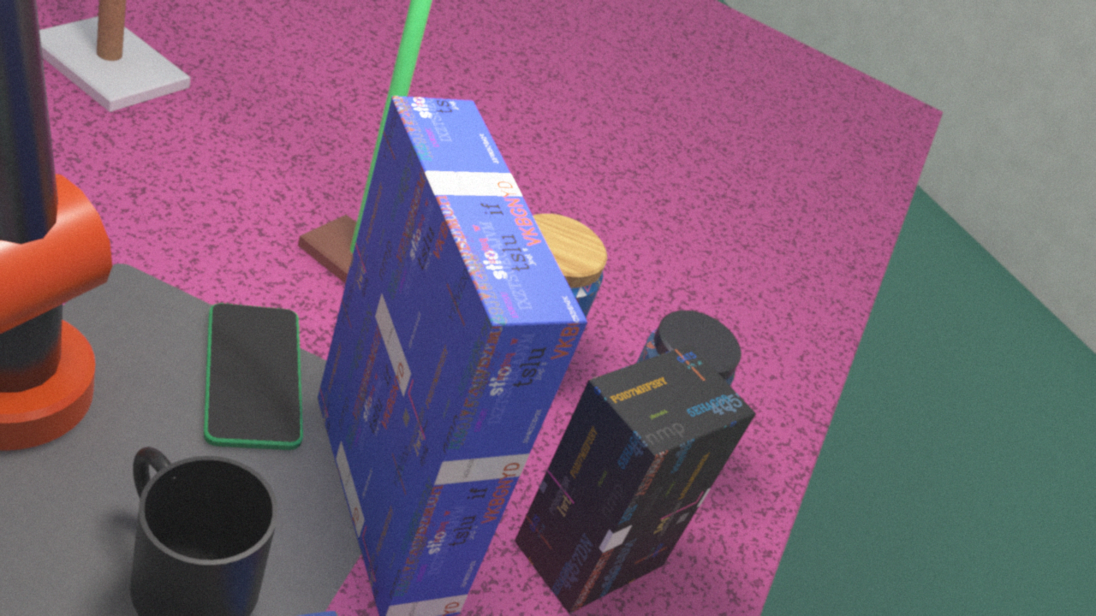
Could you estimate how far the phone at (253, 378) is from the camera? Reply in plain English.
The depth is 84.3 cm.
am i right that the spot at pixel (1008, 277) is further from camera than the mug at (199, 527)
Reply YES or NO.
YES
Tell me how far it is between the mug at (199, 527) and the box at (630, 474). Reply in plain English.
Just about 27.9 cm.
